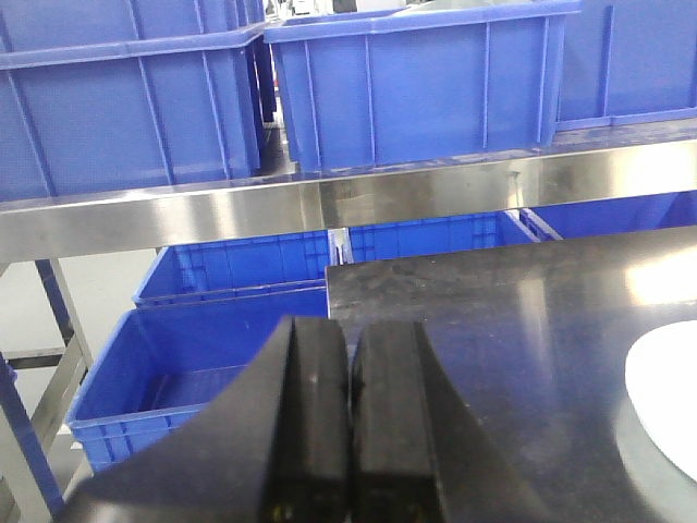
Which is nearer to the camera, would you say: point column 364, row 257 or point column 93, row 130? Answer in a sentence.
Point column 93, row 130 is nearer the lens.
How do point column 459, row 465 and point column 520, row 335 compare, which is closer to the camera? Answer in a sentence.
Point column 459, row 465 is in front.
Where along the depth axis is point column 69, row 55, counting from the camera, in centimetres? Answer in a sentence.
I'd estimate 56.2 centimetres.
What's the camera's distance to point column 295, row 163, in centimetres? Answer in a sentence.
It's 68.8 centimetres away.
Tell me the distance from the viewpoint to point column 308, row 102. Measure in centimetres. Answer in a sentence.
It's about 62.4 centimetres away.
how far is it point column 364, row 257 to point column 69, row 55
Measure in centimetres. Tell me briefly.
Straight line: 88.1 centimetres.
